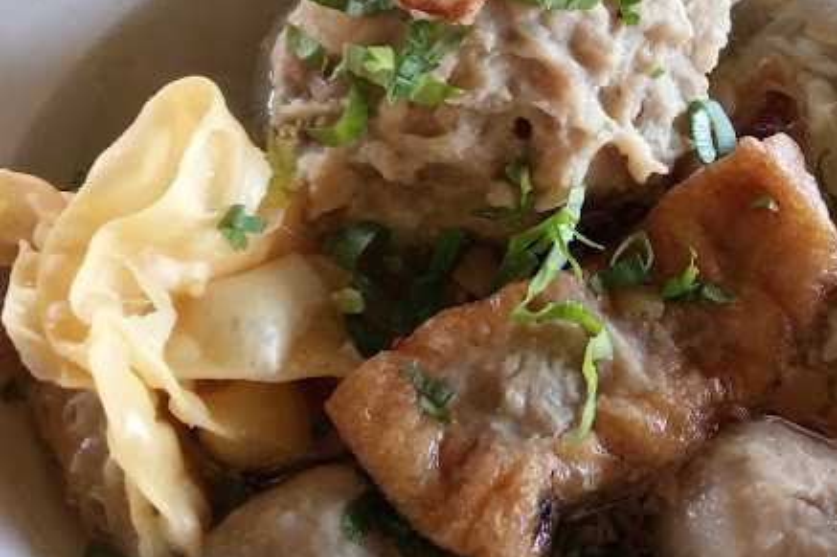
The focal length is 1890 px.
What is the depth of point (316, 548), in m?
0.263
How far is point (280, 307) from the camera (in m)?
0.286
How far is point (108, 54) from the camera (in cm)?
32.5
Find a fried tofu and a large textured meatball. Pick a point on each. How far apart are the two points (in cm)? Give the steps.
Fried tofu: at (654, 385), depth ≈ 27.9 cm
Large textured meatball: at (489, 48), depth ≈ 28.4 cm
Offset across the image ≈ 5.6 cm
Depth offset = 28.4 - 27.9 = 0.5 cm
Straight-line distance = √(offset across the image² + depth offset²) = √(5.6² + 0.5²) = 5.6 cm
